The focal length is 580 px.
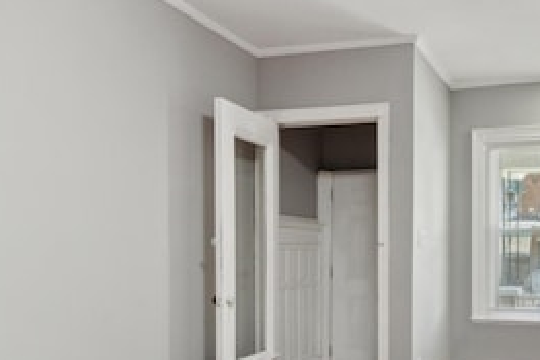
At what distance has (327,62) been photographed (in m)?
4.55

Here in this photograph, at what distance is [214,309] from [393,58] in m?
2.20

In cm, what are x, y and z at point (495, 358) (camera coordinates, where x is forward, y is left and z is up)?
(473, -200, -158)

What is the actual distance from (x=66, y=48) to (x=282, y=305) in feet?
8.51

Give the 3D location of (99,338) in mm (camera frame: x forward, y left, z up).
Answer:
(3239, 867, -852)

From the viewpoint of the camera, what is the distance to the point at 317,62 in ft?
15.1

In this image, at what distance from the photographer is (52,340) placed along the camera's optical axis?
300 centimetres

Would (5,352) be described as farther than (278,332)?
No

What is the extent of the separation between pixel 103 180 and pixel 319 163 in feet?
9.02

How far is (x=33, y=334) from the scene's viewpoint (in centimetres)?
292

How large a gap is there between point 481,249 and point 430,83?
1.54 metres

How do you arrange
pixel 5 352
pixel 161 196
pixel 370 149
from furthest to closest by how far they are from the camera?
pixel 370 149, pixel 161 196, pixel 5 352

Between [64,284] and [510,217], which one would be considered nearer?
[64,284]

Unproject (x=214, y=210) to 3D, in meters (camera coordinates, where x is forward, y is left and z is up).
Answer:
(4.07, 0.34, -0.23)

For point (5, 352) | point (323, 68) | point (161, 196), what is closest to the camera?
point (5, 352)

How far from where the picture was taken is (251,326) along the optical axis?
416 centimetres

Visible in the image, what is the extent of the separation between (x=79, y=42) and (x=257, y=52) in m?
1.68

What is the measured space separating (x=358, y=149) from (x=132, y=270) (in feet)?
9.26

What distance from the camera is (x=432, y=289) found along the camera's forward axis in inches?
178

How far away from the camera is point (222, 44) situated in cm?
444

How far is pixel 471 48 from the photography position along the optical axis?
14.3 ft

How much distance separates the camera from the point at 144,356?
3.50 m
